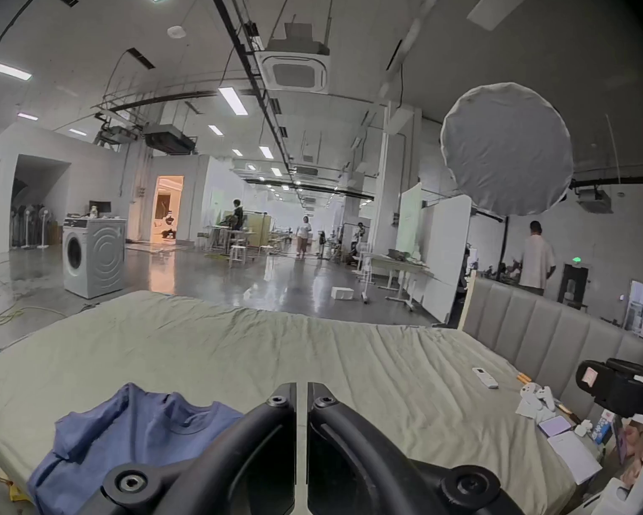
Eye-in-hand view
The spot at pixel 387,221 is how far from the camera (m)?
6.31 m

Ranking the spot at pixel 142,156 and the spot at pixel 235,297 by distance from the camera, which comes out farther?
the spot at pixel 142,156

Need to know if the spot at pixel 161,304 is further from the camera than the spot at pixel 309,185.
nope

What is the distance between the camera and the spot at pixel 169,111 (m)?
5.89 m

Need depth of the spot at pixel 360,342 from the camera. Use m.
0.97 m

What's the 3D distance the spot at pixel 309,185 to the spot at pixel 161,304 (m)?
7.62 m

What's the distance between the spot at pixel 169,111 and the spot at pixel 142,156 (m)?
1.70 m

